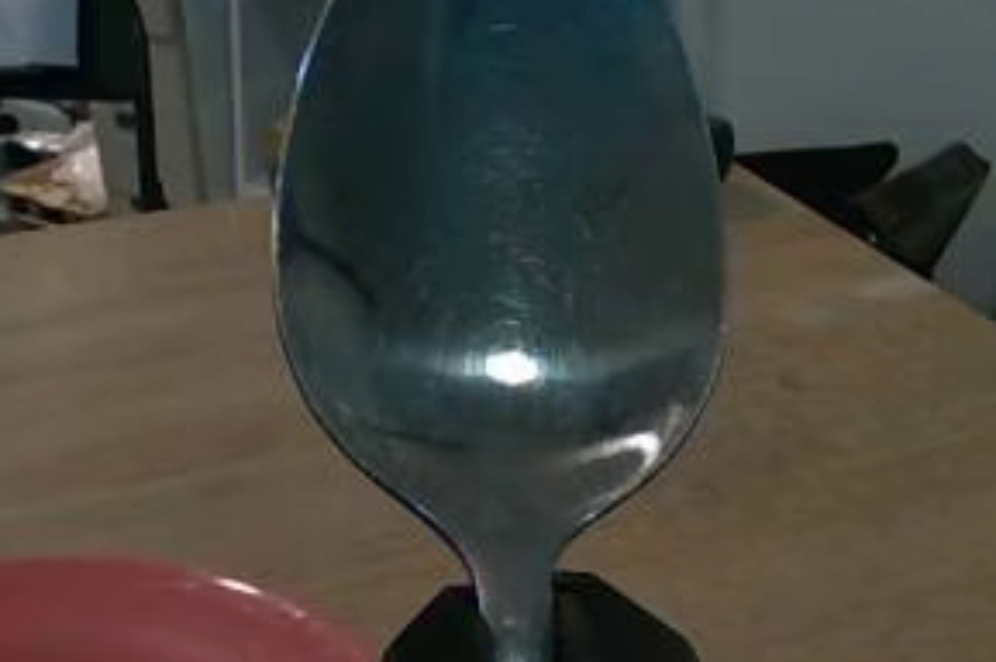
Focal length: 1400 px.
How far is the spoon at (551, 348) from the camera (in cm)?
12.3
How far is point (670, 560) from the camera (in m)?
0.39
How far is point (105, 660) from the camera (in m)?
0.35
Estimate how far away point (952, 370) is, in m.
0.48
